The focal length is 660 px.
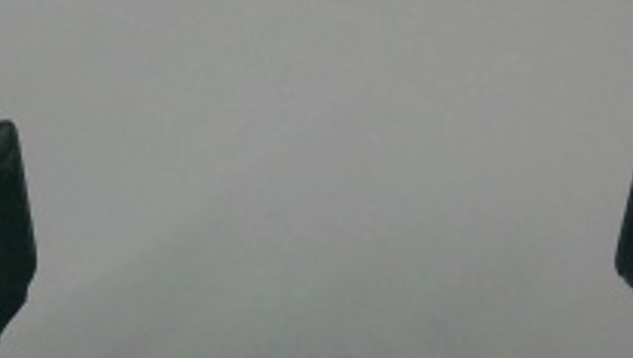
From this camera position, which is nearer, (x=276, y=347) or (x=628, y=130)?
(x=276, y=347)

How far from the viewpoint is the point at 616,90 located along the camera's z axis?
20.8 cm

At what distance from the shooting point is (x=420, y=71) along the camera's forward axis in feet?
0.705

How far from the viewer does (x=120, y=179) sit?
0.618 feet

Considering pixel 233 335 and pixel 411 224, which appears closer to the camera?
pixel 233 335

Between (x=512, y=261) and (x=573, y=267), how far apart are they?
15 mm

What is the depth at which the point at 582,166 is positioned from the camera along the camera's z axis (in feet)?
0.618

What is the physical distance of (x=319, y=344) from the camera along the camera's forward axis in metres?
0.155

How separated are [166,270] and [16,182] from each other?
0.086 metres

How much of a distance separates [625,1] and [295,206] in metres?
0.144

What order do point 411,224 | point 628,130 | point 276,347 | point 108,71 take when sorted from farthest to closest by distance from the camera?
1. point 108,71
2. point 628,130
3. point 411,224
4. point 276,347

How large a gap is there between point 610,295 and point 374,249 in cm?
5.7

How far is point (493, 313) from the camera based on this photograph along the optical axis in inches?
6.28

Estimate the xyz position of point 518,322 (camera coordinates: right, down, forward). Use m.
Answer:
(0.047, 0.034, 0.158)

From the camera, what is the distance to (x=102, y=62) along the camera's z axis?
0.727ft

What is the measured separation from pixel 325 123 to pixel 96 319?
0.285 feet

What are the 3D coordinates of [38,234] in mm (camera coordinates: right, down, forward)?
(-76, 15, 176)

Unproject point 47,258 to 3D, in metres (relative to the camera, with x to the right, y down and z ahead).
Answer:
(-0.071, 0.021, 0.171)

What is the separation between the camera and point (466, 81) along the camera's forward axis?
21.2cm

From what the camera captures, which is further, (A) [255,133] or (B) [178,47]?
(B) [178,47]

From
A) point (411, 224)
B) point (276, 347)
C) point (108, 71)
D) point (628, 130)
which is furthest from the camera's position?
point (108, 71)

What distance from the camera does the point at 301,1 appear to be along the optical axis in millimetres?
241

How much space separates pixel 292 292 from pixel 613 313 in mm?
76
